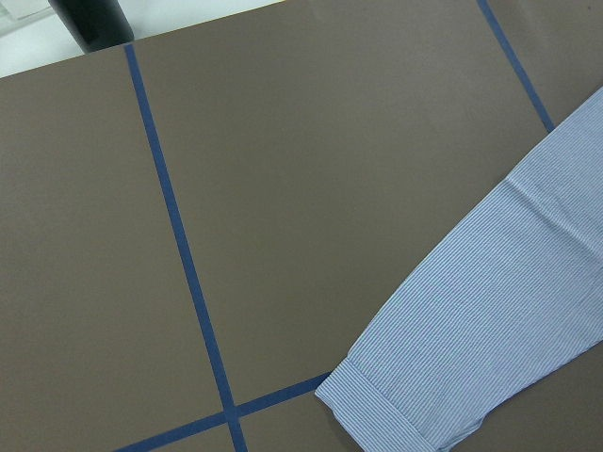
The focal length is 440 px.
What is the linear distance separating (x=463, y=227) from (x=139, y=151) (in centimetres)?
33.3

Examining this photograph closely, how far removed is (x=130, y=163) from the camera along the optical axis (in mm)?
442

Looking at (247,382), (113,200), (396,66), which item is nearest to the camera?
(247,382)

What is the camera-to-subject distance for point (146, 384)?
388mm

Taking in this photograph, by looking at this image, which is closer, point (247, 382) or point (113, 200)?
point (247, 382)

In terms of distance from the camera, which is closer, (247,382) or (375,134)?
(247,382)

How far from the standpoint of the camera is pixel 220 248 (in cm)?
42.2

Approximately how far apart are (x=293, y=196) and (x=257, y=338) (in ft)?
0.464

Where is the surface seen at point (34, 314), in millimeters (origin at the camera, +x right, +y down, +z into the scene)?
(-245, 79, 401)

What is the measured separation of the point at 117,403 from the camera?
38.3 centimetres

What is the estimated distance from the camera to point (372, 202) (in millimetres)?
438

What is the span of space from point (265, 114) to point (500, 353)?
32.8cm

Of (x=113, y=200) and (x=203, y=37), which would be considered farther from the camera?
(x=203, y=37)

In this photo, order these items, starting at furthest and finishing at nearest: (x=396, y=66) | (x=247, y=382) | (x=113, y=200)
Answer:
(x=396, y=66), (x=113, y=200), (x=247, y=382)

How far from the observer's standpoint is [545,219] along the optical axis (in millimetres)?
436

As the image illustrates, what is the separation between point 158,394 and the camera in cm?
38.6

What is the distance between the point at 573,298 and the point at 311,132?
0.994 ft

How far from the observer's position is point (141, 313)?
40.4 centimetres

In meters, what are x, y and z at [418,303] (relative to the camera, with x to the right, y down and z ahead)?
(0.110, 0.071, 0.412)

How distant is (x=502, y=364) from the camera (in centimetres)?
39.8

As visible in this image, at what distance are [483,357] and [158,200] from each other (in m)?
0.342

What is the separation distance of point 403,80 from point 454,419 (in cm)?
34.2

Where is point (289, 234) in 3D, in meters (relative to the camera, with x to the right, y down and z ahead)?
(-0.012, 0.006, 0.427)
